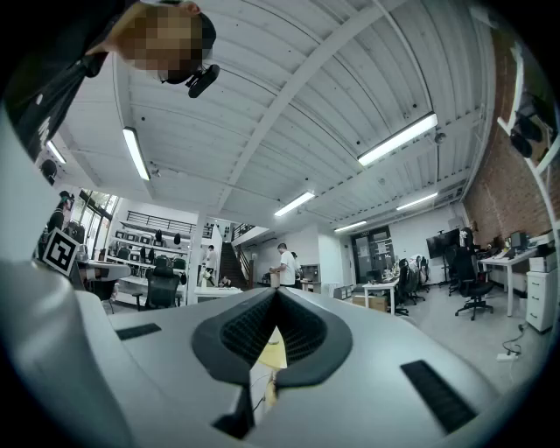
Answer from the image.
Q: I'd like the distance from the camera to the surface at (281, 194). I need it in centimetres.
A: 324.9 cm.
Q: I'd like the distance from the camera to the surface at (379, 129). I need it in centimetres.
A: 141.4 cm.
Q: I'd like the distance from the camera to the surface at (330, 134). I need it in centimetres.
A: 162.8 cm.
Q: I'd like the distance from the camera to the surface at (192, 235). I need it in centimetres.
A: 280.3 cm.
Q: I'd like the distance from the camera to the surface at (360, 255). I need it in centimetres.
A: 500.2 cm.
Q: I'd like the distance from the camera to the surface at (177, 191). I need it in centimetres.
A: 291.0 cm.
